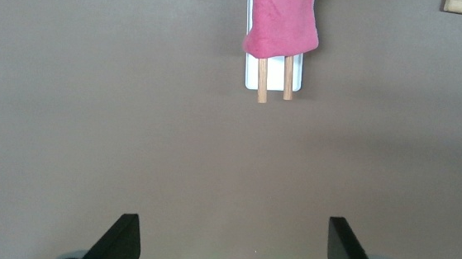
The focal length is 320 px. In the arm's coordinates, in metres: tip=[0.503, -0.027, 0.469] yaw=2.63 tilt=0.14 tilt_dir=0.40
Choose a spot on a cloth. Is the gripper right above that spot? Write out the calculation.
Cloth: at (282, 14)
Spot straight below the gripper: (271, 97)
Offset right in the picture ≈ 0.023 m
Offset up in the picture ≈ 0.143 m
Picture right, in the arm's axes = (cos(yaw), sin(yaw)) = (cos(2.63), sin(2.63)) = (-0.872, 0.490)
Picture up, in the arm's axes = (-sin(yaw), cos(yaw)) = (-0.490, -0.872)
Move = offset right × picture right + offset up × picture up = 0.023 × (-0.872, 0.490) + 0.143 × (-0.490, -0.872) = (-0.090, -0.113) m
Goal = tip + move = (0.503, -0.027) + (-0.090, -0.113) = (0.413, -0.140) m
Distance to move = √((-0.090)² + (-0.113)²) = 0.144 m
Lined up (within 0.02 m)? 0.144 ≥ 0.02, so no
